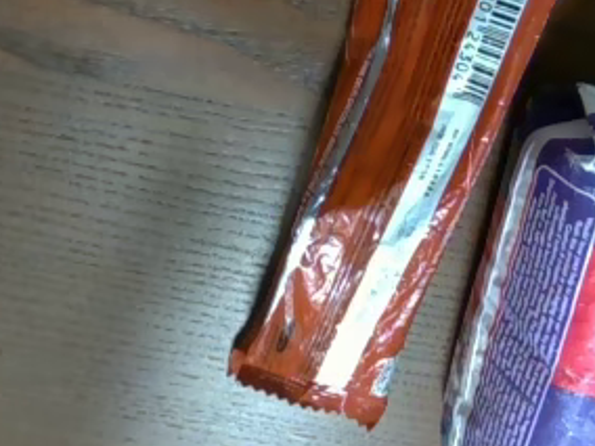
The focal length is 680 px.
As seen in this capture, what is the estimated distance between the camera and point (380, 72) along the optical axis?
0.163 metres

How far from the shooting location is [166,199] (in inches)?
7.86

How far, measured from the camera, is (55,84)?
0.184 meters

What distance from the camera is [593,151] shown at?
0.465ft

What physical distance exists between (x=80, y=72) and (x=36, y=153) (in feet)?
0.094

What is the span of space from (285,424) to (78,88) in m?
0.133

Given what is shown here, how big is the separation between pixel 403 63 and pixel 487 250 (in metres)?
0.058

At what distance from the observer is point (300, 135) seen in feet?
0.625

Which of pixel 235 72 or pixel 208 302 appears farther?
pixel 208 302

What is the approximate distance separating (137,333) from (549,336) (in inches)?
5.06

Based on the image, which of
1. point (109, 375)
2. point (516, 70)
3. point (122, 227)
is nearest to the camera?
point (516, 70)

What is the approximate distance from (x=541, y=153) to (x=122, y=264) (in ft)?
0.412

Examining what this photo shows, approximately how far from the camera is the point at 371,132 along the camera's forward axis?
0.545 feet

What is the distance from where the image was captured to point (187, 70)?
0.598 ft

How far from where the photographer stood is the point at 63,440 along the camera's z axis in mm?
244

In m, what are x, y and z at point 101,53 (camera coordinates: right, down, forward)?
(-0.052, -0.045, 0.180)

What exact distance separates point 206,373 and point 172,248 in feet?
0.163

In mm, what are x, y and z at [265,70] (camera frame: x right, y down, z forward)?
(-9, -40, 182)

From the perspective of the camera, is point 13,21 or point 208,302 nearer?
point 13,21

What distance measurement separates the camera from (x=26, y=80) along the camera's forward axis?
183 millimetres

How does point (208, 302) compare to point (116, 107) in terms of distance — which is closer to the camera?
point (116, 107)

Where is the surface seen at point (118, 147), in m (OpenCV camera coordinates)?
(-0.051, -0.021, 0.192)

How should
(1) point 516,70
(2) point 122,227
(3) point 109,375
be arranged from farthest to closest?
1. (3) point 109,375
2. (2) point 122,227
3. (1) point 516,70
